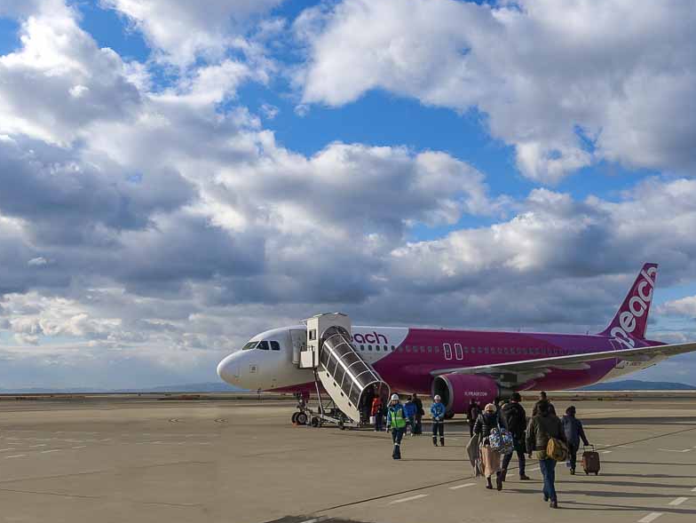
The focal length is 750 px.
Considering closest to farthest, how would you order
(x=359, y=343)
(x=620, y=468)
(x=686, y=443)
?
(x=620, y=468) → (x=686, y=443) → (x=359, y=343)

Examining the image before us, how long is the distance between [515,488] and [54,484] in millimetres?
9974

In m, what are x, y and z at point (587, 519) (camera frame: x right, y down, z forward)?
(3.89, 4.21, 12.28)

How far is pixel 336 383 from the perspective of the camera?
34544 mm

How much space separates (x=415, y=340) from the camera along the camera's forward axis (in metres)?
40.4

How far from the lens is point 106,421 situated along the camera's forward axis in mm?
43044

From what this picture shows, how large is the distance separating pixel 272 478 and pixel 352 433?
1441 cm

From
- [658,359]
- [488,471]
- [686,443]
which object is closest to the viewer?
[488,471]

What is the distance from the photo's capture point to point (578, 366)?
141 feet

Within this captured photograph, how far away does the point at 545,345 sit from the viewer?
4608cm

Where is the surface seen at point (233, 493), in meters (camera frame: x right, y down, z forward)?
(-2.28, 4.64, 15.28)

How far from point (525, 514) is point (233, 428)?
79.1 ft

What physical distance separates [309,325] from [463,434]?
10.6 m

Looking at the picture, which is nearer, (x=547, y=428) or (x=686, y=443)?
(x=547, y=428)

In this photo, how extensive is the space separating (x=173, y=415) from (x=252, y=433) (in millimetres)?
20273

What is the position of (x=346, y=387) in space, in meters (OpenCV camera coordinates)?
(-0.05, 5.59, 33.44)

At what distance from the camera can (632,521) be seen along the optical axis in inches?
477

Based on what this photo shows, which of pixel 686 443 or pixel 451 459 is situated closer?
pixel 451 459

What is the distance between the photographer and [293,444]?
26257mm

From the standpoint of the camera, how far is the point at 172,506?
45.3 ft

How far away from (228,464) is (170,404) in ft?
202

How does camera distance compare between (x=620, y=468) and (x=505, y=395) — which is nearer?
(x=620, y=468)

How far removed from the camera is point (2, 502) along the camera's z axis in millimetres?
14490
